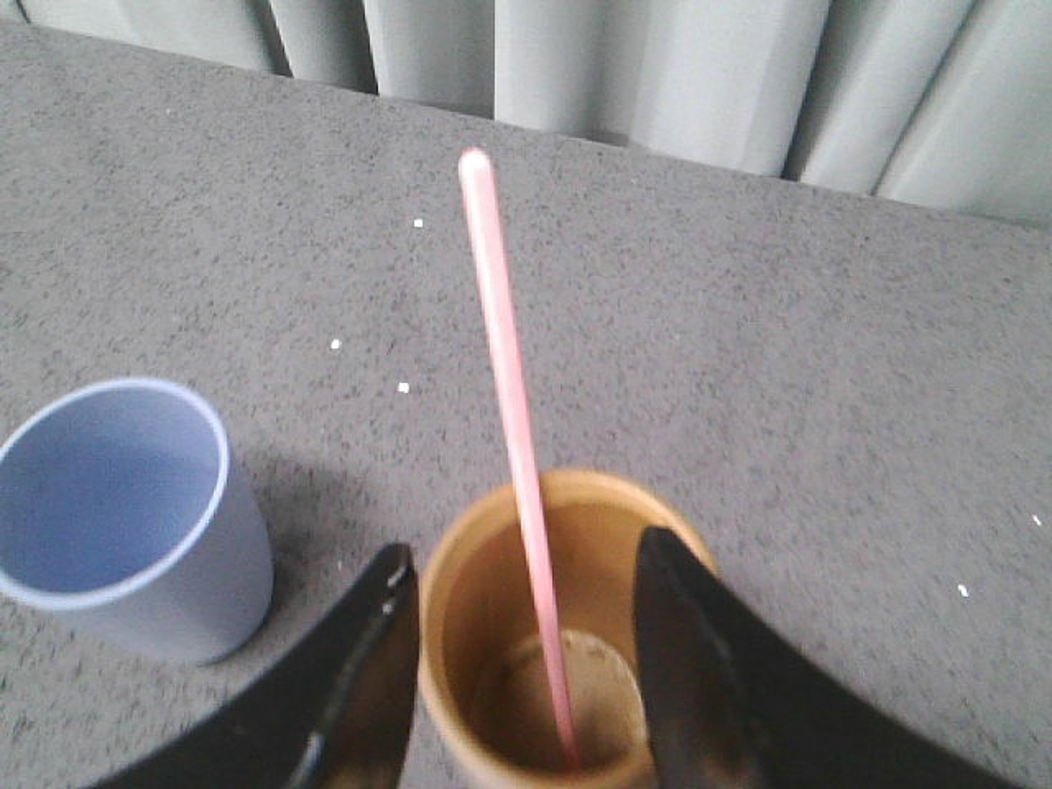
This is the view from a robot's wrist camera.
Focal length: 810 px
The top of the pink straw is 21.3 cm above the work surface.
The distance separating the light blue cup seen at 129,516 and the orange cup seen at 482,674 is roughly 14.9 cm.
